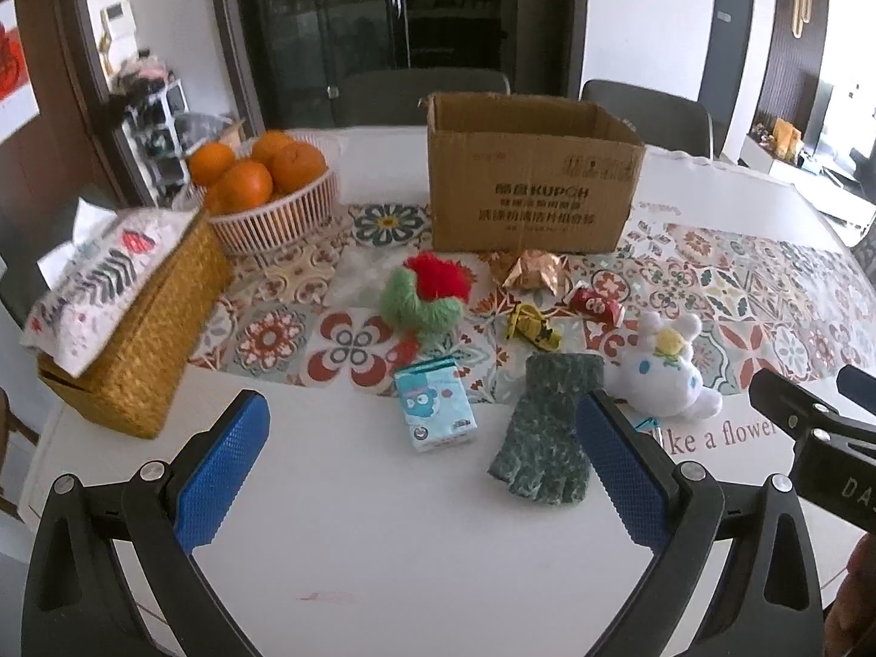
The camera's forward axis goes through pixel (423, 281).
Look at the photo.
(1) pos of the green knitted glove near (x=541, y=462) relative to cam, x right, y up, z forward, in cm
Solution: (8.9, -12.9, 24.4)
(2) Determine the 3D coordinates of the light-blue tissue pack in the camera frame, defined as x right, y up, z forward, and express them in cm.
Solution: (1.0, -9.0, 28.4)
